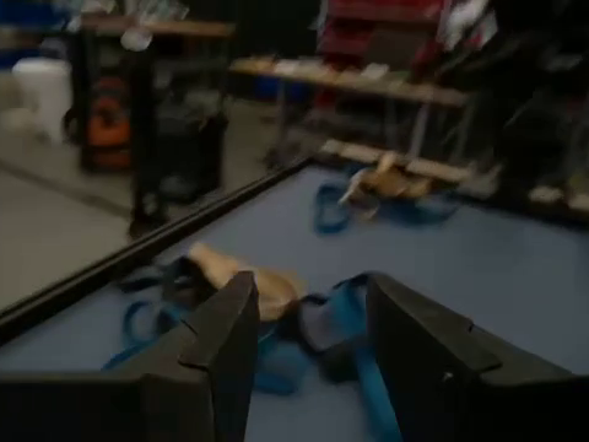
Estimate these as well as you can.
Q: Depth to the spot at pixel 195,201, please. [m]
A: 2.547 meters
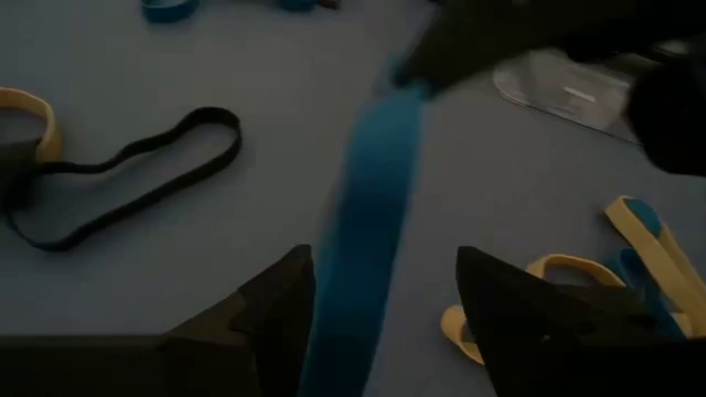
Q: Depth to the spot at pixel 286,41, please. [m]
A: 0.358 meters
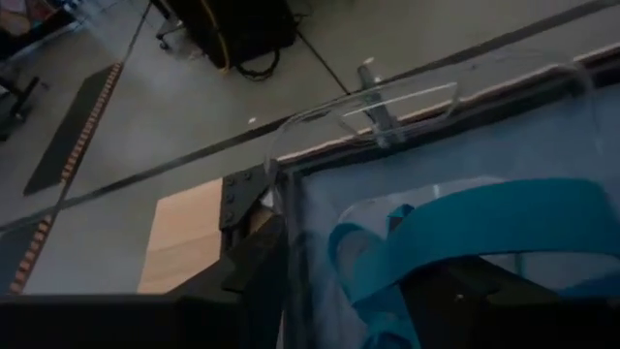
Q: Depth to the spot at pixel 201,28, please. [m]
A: 1.909 meters
